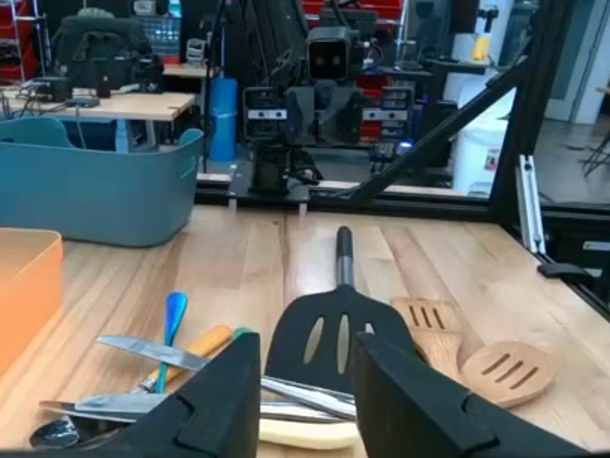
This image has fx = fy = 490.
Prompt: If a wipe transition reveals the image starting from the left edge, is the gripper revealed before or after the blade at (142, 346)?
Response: After.

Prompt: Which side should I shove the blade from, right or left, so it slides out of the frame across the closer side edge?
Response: Right.

